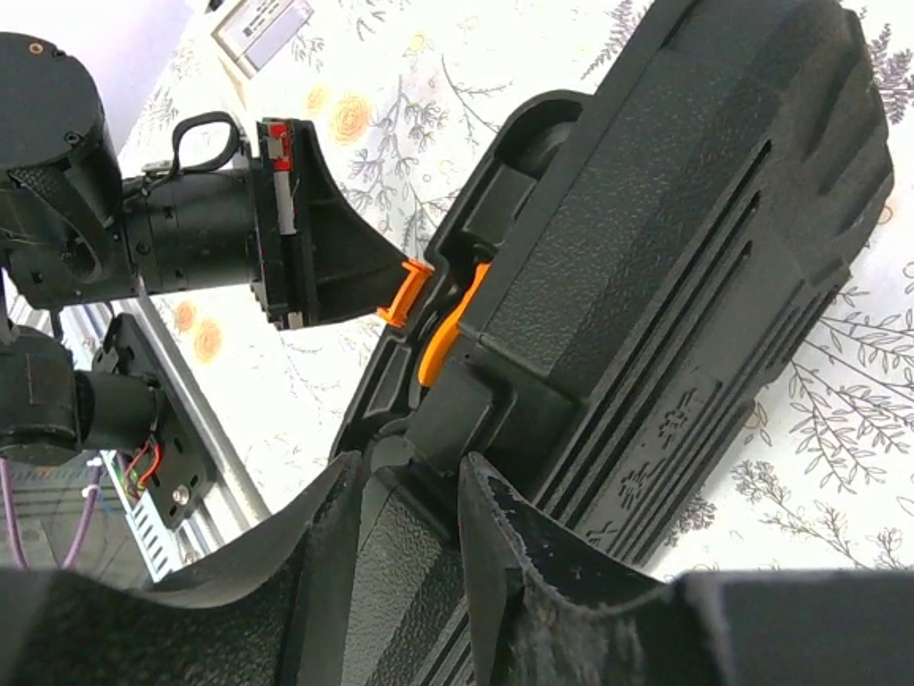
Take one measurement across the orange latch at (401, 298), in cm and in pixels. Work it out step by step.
Physical size ≈ 3.8 cm
Opposite edges: (388, 323), (421, 262)
Size in the image = √((421 − 388)² + (323 − 262)²) = 69 px
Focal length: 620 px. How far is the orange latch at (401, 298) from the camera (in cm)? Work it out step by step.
Distance from the camera = focal length × physical size ÷ size in the image = 620 × 3.8 ÷ 69 = 34.1 cm
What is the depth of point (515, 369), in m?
0.144
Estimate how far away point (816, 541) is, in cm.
25.2
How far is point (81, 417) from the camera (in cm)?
45.4
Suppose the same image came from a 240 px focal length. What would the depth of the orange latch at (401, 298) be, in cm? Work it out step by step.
Distance from the camera = focal length × physical size ÷ size in the image = 240 × 3.8 ÷ 69 = 13.2 cm
